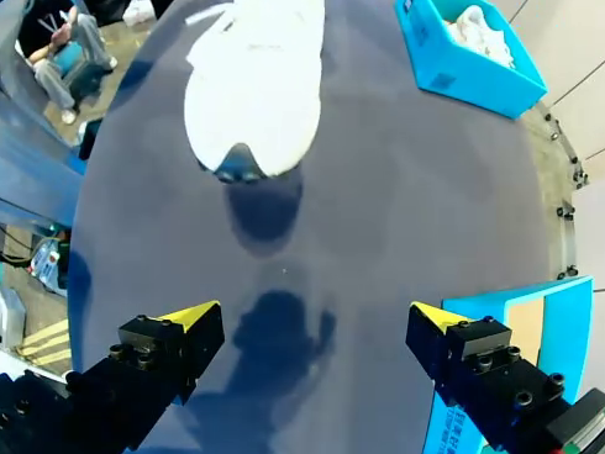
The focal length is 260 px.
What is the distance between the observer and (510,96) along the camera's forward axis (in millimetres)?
380

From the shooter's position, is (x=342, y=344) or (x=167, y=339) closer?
(x=167, y=339)

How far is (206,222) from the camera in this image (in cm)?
36.0

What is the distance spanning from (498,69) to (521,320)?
0.442 metres

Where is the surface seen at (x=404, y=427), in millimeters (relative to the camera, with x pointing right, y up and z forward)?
(161, -338, 312)

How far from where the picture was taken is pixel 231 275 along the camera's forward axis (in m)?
0.348

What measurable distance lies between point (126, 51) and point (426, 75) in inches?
84.56

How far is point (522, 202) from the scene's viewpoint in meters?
0.406

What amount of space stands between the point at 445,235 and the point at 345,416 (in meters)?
0.330

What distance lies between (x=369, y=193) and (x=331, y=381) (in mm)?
289

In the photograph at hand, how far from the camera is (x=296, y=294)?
1.147 feet

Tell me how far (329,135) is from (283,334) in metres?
0.311

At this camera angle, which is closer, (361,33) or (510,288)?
(510,288)

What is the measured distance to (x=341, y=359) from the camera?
33.4 centimetres

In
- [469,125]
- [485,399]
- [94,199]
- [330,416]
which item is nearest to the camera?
[485,399]

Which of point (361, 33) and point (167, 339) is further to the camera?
point (361, 33)

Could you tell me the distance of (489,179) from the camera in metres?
0.409

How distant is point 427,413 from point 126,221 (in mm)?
587

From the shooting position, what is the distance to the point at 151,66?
0.413m

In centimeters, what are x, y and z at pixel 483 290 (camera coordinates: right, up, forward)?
(31.3, -11.7, 36.5)

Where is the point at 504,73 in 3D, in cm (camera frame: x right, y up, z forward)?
(39.0, 29.5, 32.3)

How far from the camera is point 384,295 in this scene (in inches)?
14.03

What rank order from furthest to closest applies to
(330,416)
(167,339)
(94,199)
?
(94,199) → (330,416) → (167,339)
